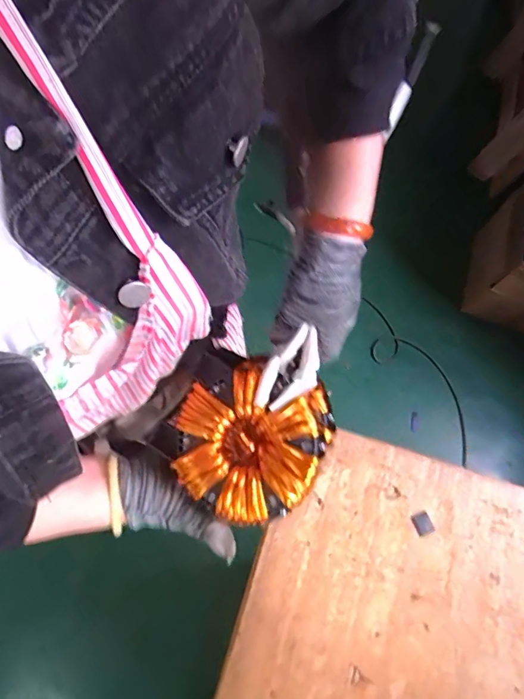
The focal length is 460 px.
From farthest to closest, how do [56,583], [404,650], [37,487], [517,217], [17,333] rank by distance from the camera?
[517,217], [56,583], [404,650], [37,487], [17,333]

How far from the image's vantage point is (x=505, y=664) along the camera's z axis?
0.591m

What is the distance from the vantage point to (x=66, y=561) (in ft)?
4.122

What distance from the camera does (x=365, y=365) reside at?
147.1cm

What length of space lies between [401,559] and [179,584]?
0.780 meters

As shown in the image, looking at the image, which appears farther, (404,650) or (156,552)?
(156,552)

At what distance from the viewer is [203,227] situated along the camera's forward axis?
0.268m

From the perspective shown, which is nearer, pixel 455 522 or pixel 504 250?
pixel 455 522

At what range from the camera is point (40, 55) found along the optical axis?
16.6cm

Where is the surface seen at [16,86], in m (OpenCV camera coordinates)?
(-0.092, -0.099, 0.172)

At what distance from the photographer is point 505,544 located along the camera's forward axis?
0.634m

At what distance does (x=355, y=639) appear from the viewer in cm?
59.3

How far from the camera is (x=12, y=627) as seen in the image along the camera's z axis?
1370 mm

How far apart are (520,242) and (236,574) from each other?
1235 mm

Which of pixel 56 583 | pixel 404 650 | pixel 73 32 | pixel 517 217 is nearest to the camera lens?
pixel 73 32

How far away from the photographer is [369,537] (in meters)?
0.625

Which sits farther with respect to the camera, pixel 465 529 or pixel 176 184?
pixel 465 529

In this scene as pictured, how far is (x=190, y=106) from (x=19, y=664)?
5.446 feet

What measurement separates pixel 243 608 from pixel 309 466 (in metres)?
0.324

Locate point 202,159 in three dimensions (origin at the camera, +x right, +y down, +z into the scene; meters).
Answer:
(-0.032, -0.100, 0.241)

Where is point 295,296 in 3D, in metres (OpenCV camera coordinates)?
(0.030, -0.047, 0.406)

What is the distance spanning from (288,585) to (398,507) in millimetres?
185
